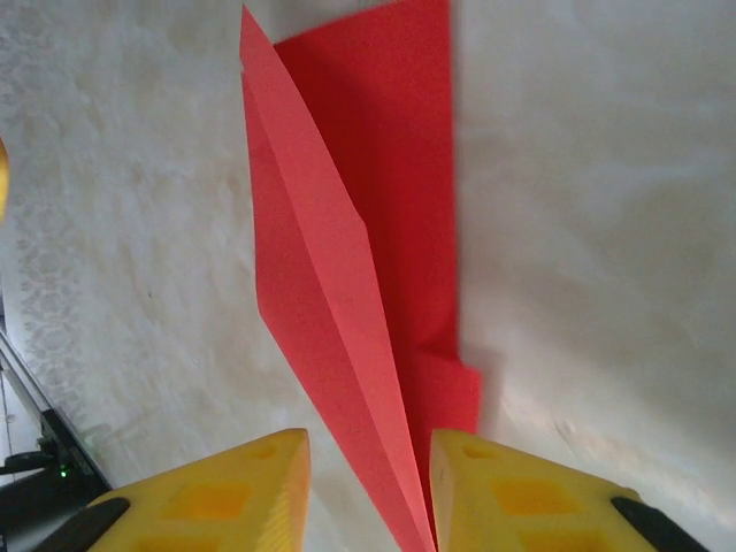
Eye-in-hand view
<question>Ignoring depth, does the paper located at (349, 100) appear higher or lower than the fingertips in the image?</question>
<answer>Higher</answer>
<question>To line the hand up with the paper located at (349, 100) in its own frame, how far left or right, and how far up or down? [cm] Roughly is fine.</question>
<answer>left 1 and up 6</answer>
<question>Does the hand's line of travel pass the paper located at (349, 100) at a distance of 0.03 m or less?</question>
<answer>Nope</answer>
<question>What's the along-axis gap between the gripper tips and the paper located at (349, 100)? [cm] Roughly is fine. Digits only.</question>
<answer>8</answer>
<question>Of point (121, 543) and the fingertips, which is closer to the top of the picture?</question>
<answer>The fingertips</answer>
